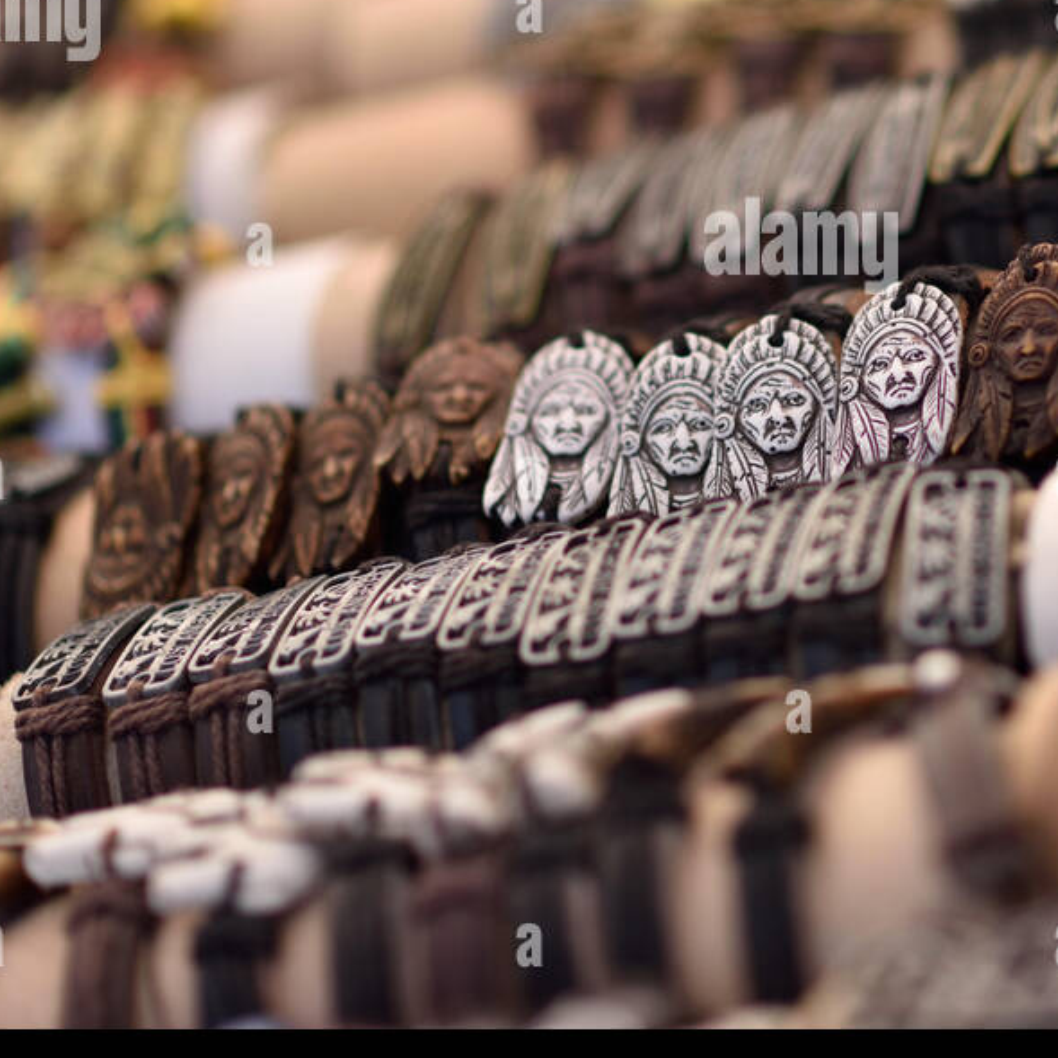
Q: 3.4 centimetres of clearance, enough for the metal charm at pixel (900, 378)?
[A] Yes
[B] No
A: [A]
Q: The length of the silver metal charm at pixel (561, 433) is what?
[A] 6.2 centimetres
[B] 4.1 centimetres
[C] 9.5 centimetres
A: [B]
Q: wondering how long the metal charm at pixel (900, 378) is
[A] 7.8 centimetres
[B] 3.6 centimetres
[C] 17.2 centimetres
[D] 37.7 centimetres
A: [B]
Q: How far is the silver metal charm at pixel (561, 433) located from the native american chief head charm at pixel (1028, 356)?
[A] 10.1 centimetres
[B] 6.3 centimetres
[C] 16.1 centimetres
A: [A]
